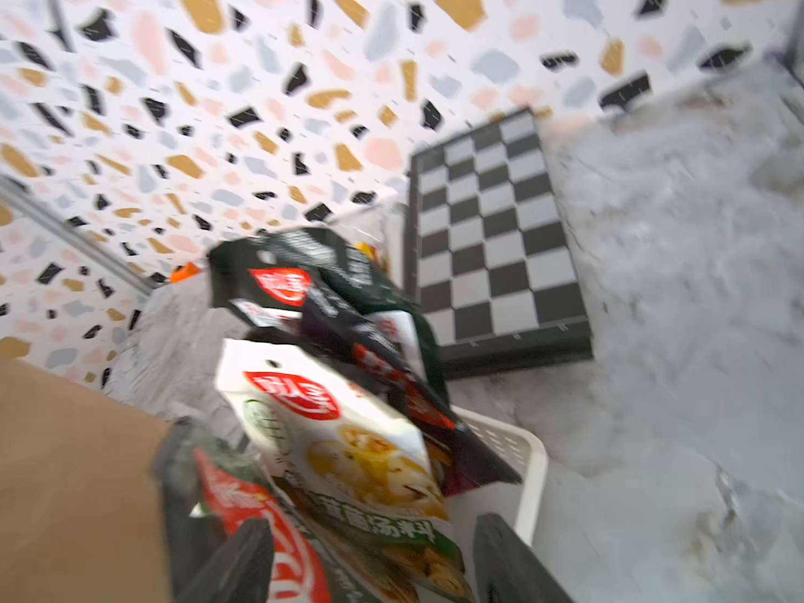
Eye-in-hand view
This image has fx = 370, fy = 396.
Prompt: For the next grasp on the chessboard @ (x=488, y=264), shift left or shift right?
Response: Right.

Prompt: how far in front of the tool tip is the chessboard, along the approach
Use inches.
Response: Approximately 12.7 in.

